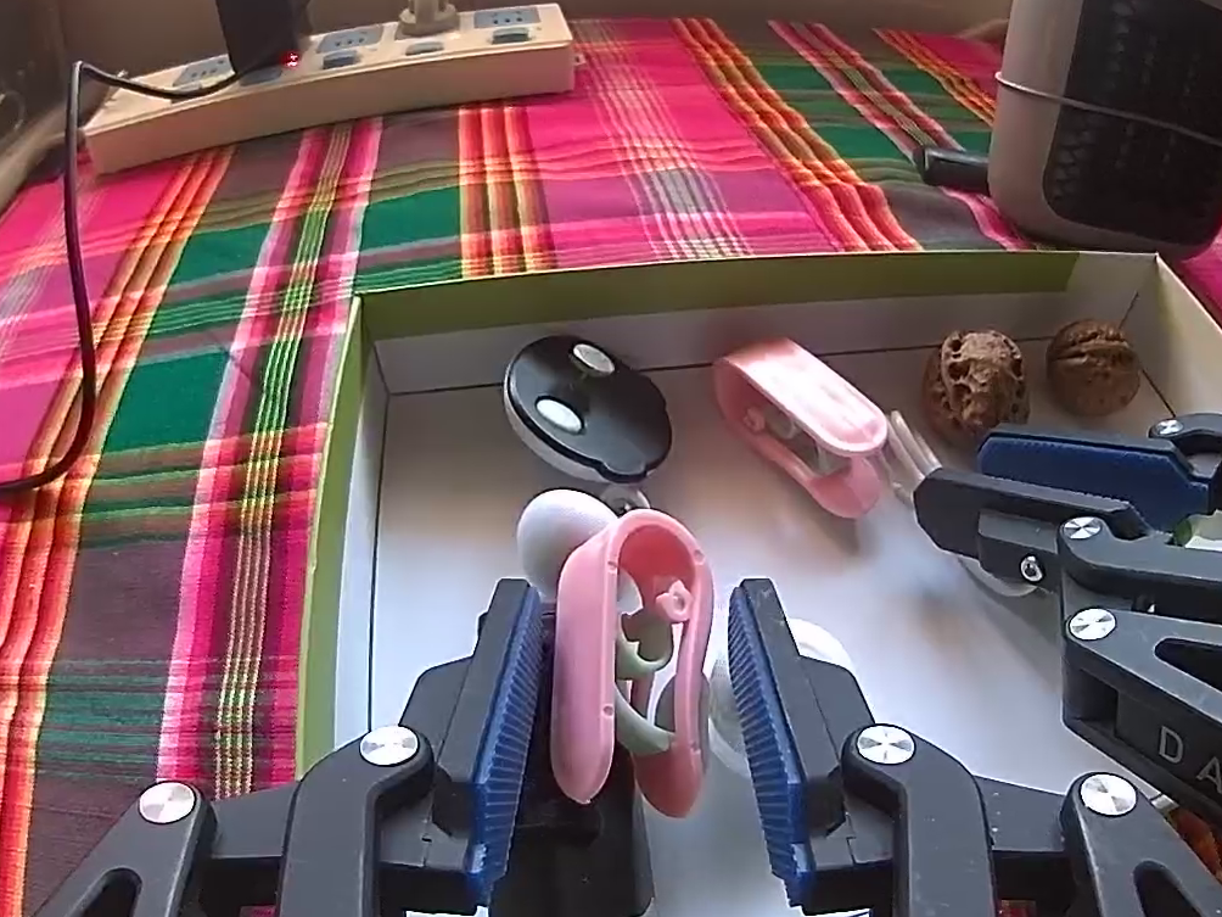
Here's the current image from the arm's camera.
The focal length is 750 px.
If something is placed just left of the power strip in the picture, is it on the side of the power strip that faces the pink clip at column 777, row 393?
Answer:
no
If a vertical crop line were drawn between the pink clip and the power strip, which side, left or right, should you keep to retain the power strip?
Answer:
left
